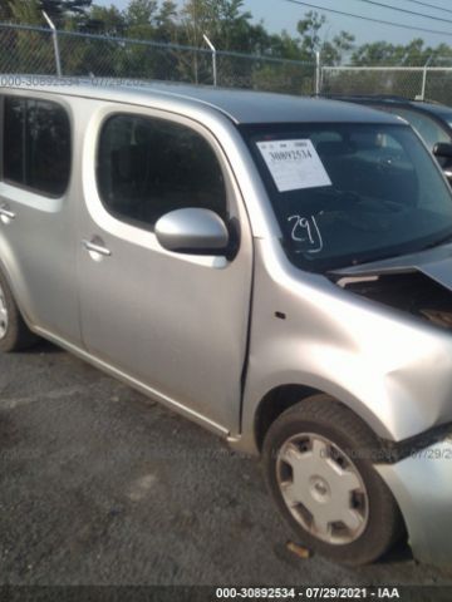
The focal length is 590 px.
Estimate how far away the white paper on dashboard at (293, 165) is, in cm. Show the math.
Edges: (256, 143), (332, 184)
Physical size ≈ 39.7 cm
Size in the image = √((332 - 256)² + (184 - 143)²) = 86 px
Distance from the camera = focal length × physical size / size in the image = 590 × 39.7 / 86 = 272.4 cm
